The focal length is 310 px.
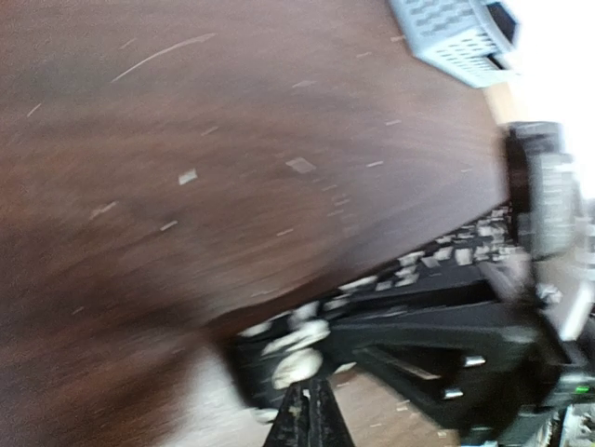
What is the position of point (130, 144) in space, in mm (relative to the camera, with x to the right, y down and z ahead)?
(-69, -34, 107)

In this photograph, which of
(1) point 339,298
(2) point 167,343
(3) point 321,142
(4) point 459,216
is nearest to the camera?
(2) point 167,343

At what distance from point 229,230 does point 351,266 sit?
0.07 metres

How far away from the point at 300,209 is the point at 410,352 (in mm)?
87

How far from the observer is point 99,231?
97 mm

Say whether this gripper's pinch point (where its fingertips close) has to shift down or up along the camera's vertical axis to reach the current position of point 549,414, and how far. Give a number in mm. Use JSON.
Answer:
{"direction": "down", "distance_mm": 21}

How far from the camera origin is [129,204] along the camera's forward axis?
10.5cm

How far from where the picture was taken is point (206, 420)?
0.360 feet

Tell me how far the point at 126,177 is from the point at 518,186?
6.03 inches

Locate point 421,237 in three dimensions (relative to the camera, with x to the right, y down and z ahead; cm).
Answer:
(8.5, 0.4, 22.0)

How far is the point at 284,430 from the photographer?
2.53 inches

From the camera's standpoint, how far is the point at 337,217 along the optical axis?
16.9cm

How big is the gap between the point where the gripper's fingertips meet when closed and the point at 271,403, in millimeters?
31

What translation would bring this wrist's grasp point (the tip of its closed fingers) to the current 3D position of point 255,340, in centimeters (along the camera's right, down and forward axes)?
(-2.2, -0.9, 2.6)

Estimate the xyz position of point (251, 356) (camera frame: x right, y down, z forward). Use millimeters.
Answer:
(-22, 49, 116)

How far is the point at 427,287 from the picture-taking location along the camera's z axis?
0.14m

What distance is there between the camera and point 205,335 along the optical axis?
0.382ft

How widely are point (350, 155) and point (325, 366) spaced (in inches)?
4.69

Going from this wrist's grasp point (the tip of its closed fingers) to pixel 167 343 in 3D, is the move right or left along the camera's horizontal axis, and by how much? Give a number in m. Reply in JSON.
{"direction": "left", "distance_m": 0.054}

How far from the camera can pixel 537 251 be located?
0.321 feet

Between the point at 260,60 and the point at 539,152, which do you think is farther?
the point at 260,60

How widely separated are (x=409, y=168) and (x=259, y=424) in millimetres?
194

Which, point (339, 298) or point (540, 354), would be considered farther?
point (339, 298)

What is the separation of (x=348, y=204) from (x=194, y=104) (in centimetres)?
9.8

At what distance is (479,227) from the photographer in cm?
28.7

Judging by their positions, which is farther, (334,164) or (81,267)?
(334,164)

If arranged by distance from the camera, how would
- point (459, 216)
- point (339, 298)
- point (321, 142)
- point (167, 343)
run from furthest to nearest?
point (459, 216) → point (321, 142) → point (339, 298) → point (167, 343)
